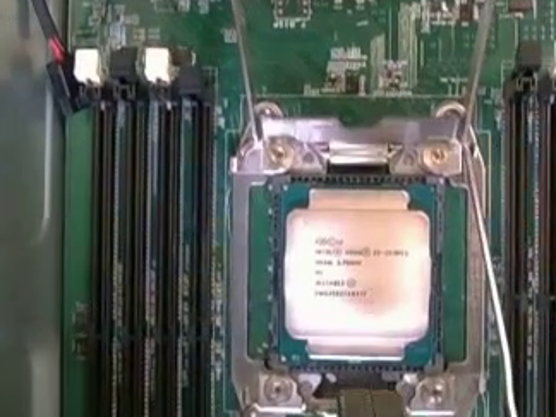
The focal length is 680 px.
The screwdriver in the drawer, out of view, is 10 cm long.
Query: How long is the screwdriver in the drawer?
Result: 10 cm
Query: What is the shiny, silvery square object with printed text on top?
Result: A computer processor (CPU)
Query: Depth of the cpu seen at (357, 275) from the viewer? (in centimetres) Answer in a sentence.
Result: Its depth is about 20 centimetres.
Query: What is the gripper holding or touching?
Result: Nothing; no gripper is visible
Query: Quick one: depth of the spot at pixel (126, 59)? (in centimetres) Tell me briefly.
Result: About 20 centimetres from the camera.
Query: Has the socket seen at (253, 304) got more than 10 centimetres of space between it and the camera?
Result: Yep.
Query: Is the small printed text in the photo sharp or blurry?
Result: Somewhat blurry
